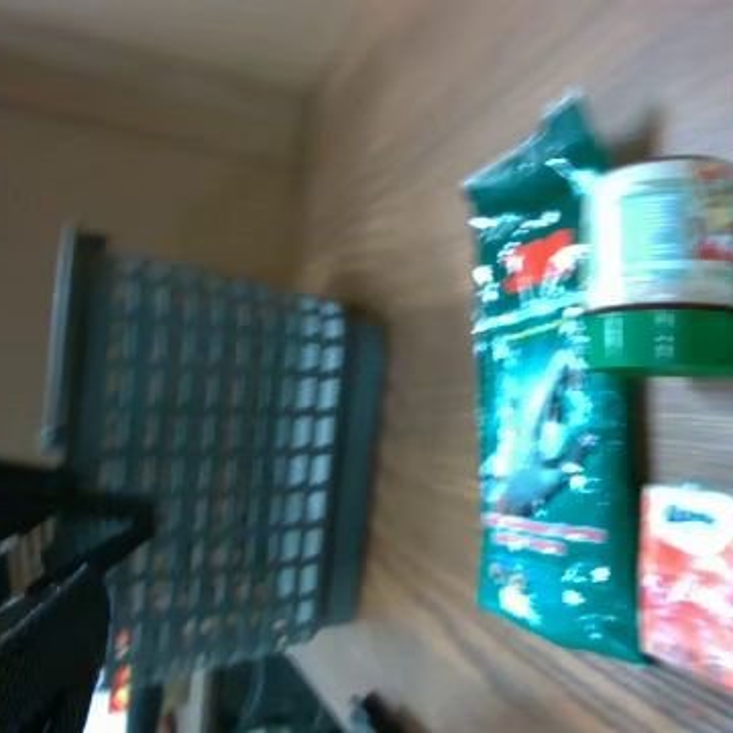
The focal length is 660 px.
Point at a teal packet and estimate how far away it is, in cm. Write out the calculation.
Pixel: (560, 497)
Edge pixels: (543, 117), (562, 644)
Size in pixels = sqrt((562 - 543)^2 + (644 - 117)^2) = 527 px
Physical size: about 29.0 cm
Distance = focal length * physical size / size in pixels = 660 * 29.0 / 527 = 36.3 cm
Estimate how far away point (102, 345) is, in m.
0.51
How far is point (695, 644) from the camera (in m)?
0.26
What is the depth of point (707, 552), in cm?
26.1
